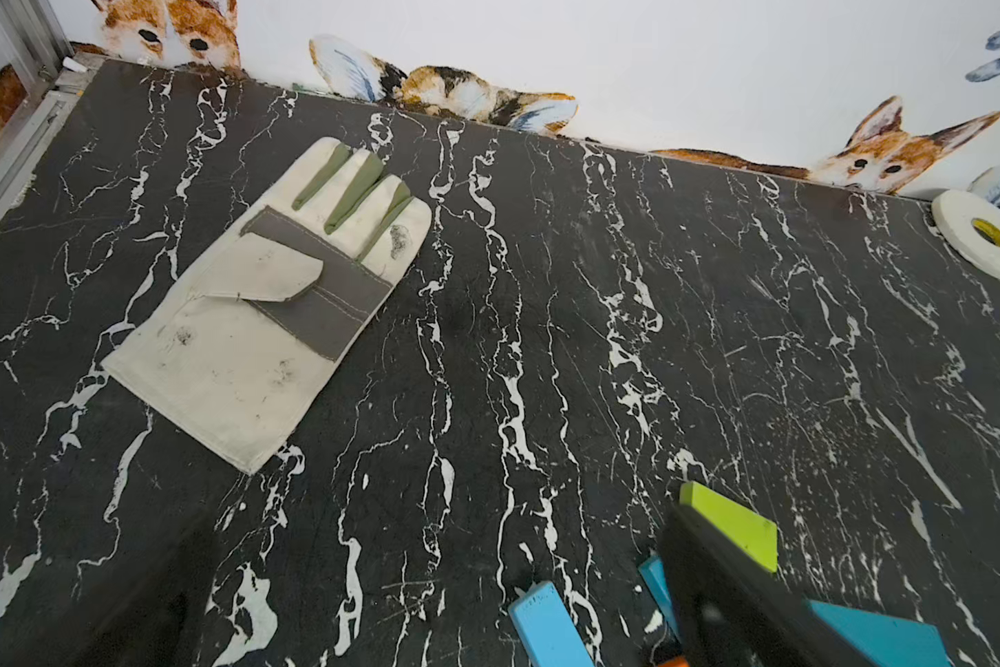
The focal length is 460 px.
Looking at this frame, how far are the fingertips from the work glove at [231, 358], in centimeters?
26.1 centimeters
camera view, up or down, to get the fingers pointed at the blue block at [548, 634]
Down
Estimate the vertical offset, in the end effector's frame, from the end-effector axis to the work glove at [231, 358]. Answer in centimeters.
Down 10.4 centimeters
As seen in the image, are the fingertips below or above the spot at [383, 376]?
Below
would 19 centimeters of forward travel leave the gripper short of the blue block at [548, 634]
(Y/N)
N
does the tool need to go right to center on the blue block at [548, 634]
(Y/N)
Y
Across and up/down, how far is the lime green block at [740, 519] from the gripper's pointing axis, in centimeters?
Right 20.2 centimeters and down 19.2 centimeters
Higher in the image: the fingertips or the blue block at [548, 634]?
The fingertips
